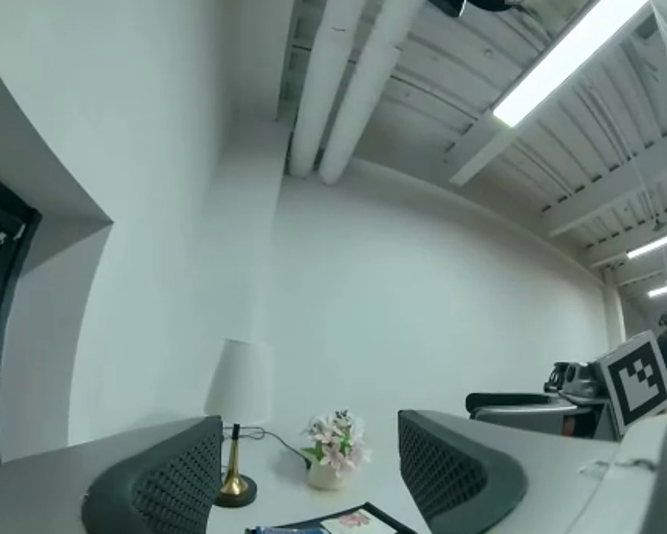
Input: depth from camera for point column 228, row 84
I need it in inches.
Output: about 41.4 in
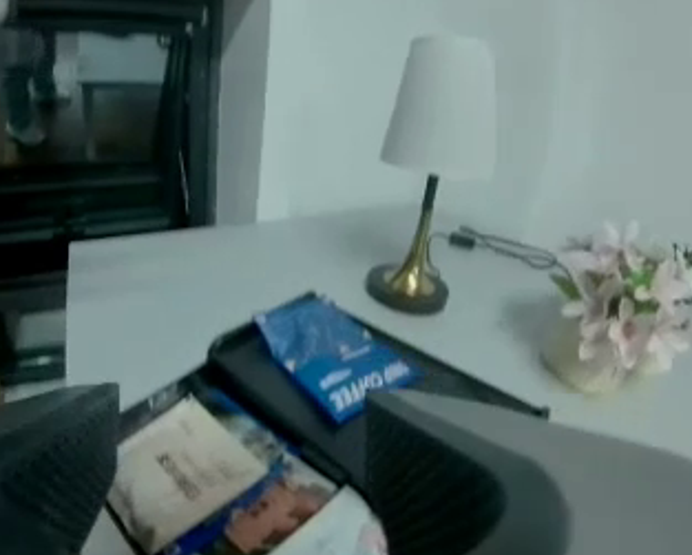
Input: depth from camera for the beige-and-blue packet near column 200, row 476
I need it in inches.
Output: about 7.6 in
